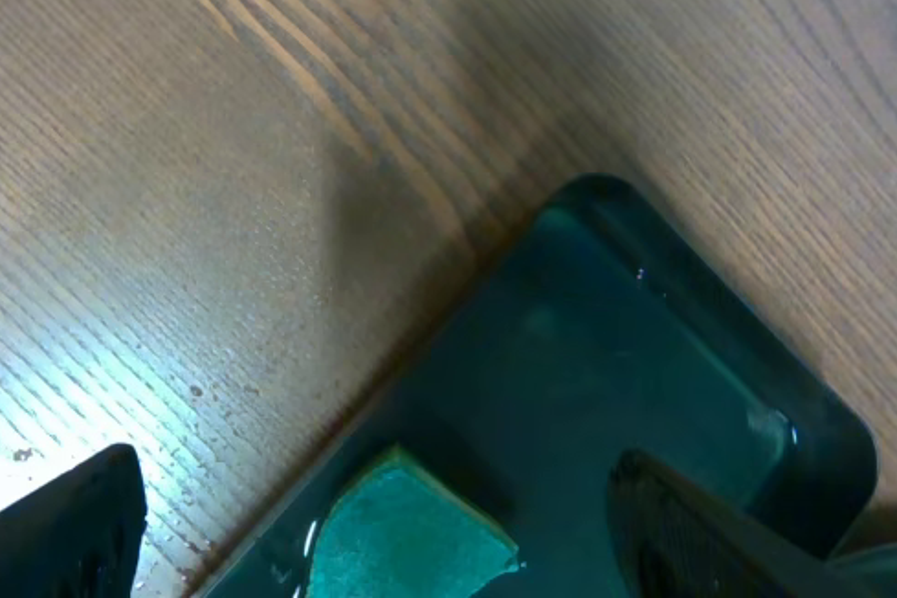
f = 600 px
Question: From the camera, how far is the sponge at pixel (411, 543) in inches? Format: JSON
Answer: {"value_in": 8.9}

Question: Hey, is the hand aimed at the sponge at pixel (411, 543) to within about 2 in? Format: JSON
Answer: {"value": false}

